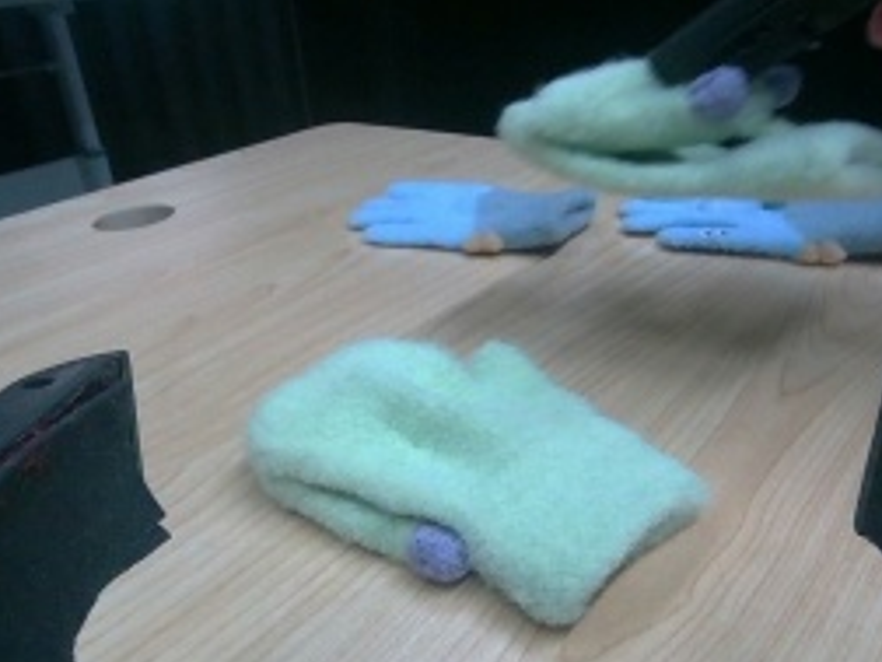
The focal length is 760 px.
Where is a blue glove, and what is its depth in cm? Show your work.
Pixel: (477, 218)
Endpoints: (351, 218), (589, 218)
Span in pixels = 589 - 351 = 238 px
Actual span ~ 12.7 cm
Depth = focal length * actual span / span in pixels = 760 * 12.7 / 238 = 40.6 cm
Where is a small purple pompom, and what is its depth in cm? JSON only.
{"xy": [439, 548], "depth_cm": 17.6}
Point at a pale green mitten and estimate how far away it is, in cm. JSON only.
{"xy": [428, 450], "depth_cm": 20.1}
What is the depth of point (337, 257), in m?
0.382
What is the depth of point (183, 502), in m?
0.218
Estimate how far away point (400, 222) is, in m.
0.401
